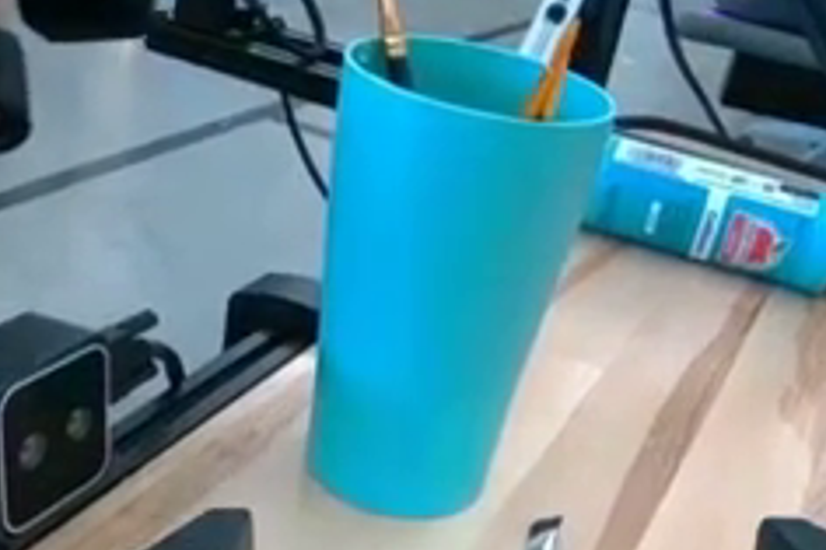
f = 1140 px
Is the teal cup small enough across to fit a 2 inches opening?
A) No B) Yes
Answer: A
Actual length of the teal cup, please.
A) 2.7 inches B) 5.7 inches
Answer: B
